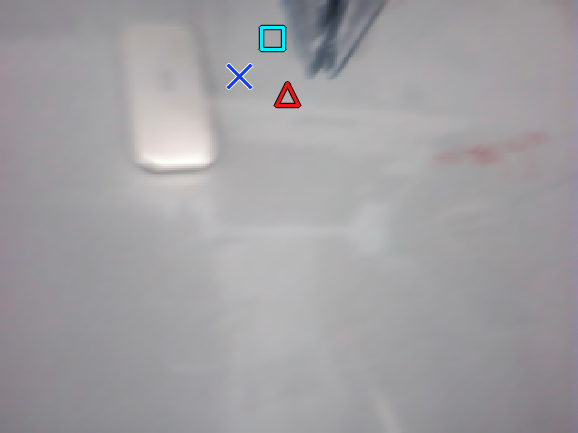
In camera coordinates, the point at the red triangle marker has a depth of 36.6 centimetres.
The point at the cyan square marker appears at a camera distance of 37.4 centimetres.
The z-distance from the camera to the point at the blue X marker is 36.5 centimetres.
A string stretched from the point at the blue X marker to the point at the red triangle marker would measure 4.5 centimetres.
